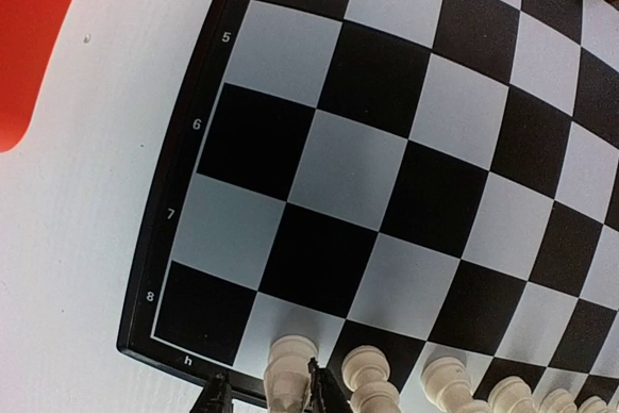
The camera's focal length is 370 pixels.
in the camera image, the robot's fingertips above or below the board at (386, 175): Below.
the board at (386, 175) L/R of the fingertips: Right.
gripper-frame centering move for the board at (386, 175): Right 3.8 centimetres and up 4.5 centimetres.
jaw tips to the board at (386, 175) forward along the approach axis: 4.4 centimetres.
